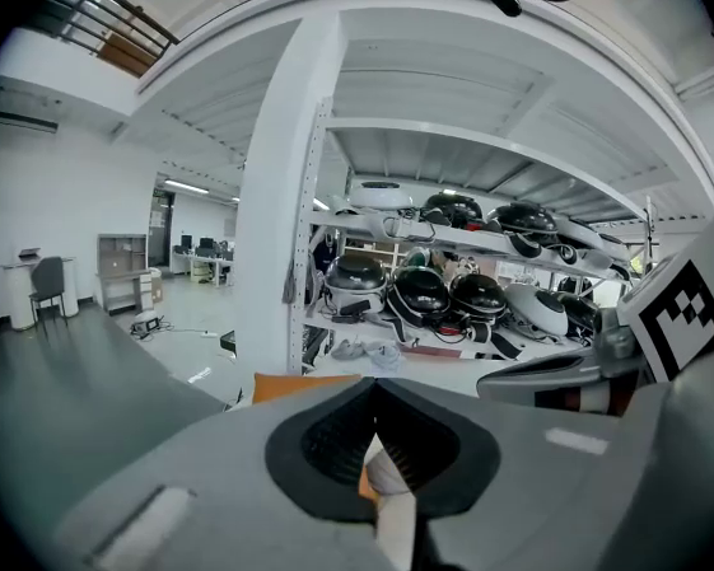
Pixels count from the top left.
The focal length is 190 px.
what depth is pixel (x=374, y=303) at
Measure in centimeters.
~80.4cm
Say the depth of pixel (x=251, y=157). Measure in centimeters.
~63.9cm
Let me know whether pixel (x=527, y=338) is farther from the camera than 40cm. True or false?
true
Camera distance of pixel (x=474, y=206)? Measure in centimeters.
~75.1cm
How much extra depth does pixel (x=441, y=360) have over pixel (x=414, y=210)? Measure in centimeters.
~45.9cm
Quick check: how far is pixel (x=251, y=157) from pixel (x=474, y=206)? Measure in centimeters.
~97.4cm
From the camera, how far is pixel (x=318, y=144)? Measure in centimeters.
~68.6cm
Find the distance between pixel (x=527, y=338) and pixel (x=318, y=144). Measure in centimeters.
~127.0cm
